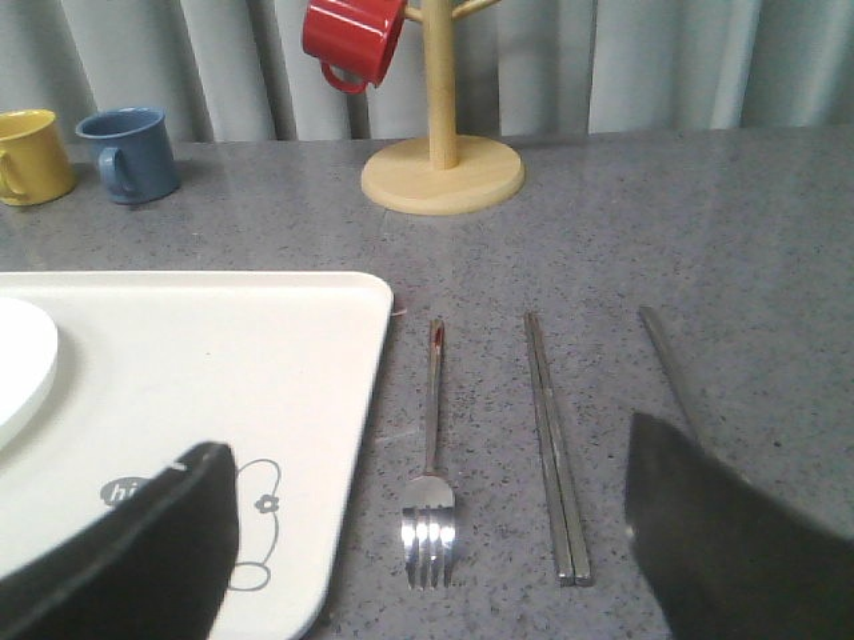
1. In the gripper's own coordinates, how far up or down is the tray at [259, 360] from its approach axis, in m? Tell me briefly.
The gripper should go 0.103 metres down.
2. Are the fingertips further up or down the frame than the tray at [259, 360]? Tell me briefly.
The fingertips are further down in the frame.
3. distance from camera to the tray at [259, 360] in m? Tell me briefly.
Maybe 0.405 metres.
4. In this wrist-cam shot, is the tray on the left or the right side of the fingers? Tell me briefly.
Left, judging by the image.
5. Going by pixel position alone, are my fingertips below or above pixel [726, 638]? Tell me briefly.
The fingertips appear above pixel [726, 638] in the photo.
